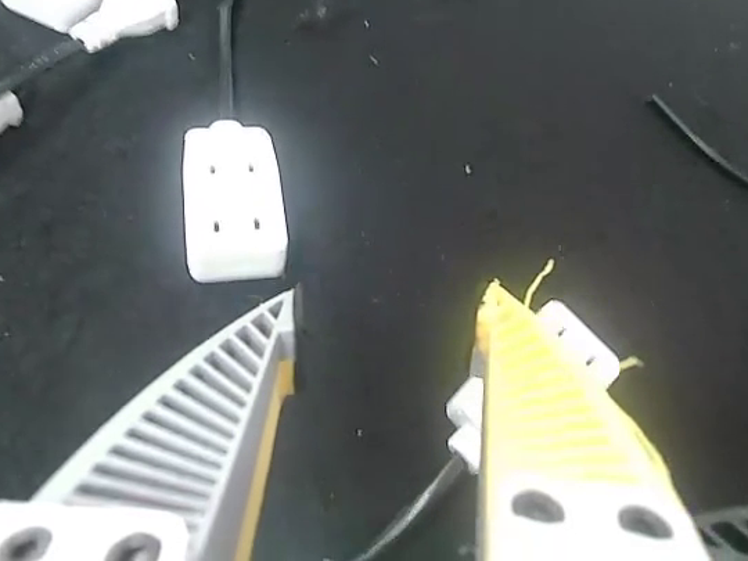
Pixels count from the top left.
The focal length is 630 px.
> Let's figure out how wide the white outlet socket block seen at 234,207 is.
30 millimeters
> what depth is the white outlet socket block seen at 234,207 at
195 millimeters
